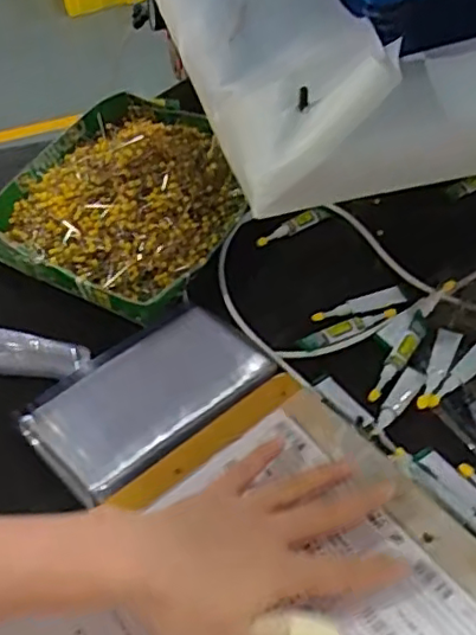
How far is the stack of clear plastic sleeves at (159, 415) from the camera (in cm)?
48.4
